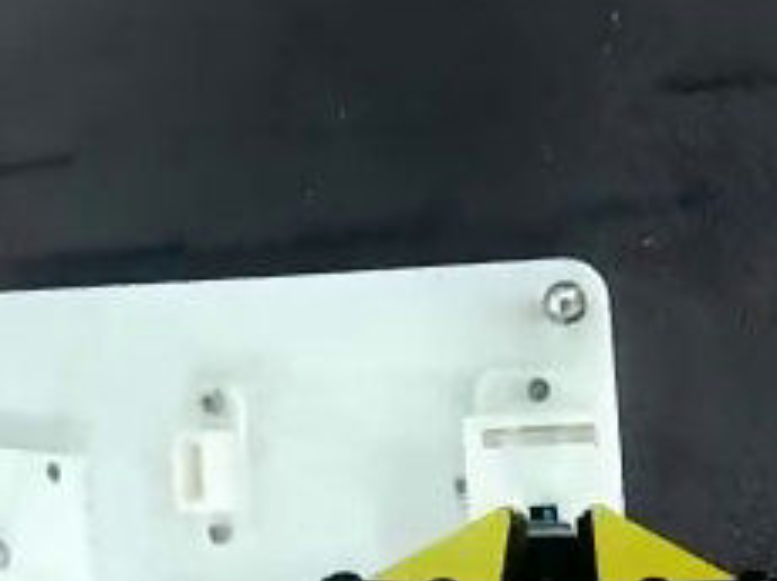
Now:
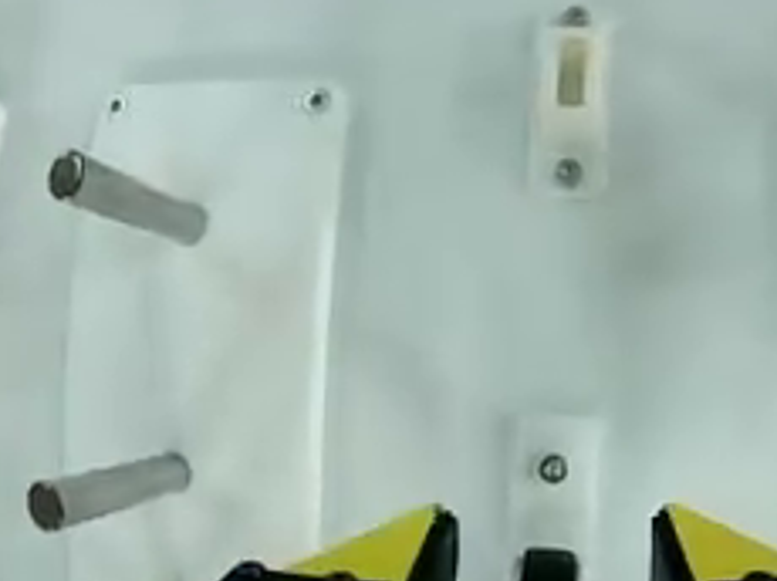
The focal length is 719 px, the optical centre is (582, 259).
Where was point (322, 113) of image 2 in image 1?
[58, 481]
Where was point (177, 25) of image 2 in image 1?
out of view
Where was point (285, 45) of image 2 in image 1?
[37, 410]
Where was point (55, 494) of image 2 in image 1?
out of view
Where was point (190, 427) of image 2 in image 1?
out of view
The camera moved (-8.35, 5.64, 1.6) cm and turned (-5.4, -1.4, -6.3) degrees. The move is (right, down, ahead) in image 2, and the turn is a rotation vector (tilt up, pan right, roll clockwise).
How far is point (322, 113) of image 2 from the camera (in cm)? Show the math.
Match in image 1: (58, 481)
Lens distortion: too large to triangulate
Depth ~ 13.3 cm
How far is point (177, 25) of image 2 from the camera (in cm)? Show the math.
Match in image 1: out of view, so can't triangulate
Depth ~ 14.0 cm
